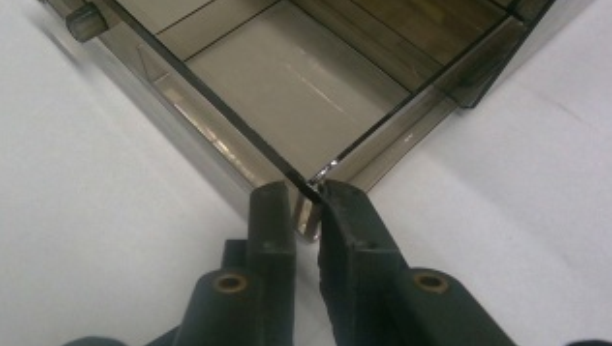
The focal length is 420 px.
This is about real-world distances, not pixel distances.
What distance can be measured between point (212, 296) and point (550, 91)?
156mm

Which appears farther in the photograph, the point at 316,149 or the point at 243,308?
the point at 316,149

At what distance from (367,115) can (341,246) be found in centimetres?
8.3

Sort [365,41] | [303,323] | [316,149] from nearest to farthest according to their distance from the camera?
[303,323], [316,149], [365,41]

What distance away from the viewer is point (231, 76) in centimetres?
15.2

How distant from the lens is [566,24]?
7.16 inches

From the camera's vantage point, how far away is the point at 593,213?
0.472 ft

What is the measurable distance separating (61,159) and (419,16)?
0.440ft

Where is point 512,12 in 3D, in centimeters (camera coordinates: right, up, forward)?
(5.0, 3.9, 10.9)

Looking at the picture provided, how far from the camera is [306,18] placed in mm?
169

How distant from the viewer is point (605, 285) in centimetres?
13.2

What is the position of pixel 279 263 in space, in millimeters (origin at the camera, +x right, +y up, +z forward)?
(-5, -15, 71)

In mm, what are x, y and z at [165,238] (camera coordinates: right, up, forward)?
(-42, -19, 120)

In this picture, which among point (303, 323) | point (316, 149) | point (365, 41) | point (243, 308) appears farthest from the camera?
point (365, 41)

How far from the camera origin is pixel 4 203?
11.8cm

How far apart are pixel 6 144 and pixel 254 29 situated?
0.316 ft

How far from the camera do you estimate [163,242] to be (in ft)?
0.39

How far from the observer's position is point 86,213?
4.75 inches

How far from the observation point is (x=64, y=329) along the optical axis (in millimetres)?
105

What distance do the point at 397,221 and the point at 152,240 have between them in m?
0.07

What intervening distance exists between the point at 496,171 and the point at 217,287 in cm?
11.4

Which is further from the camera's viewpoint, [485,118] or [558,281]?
[485,118]
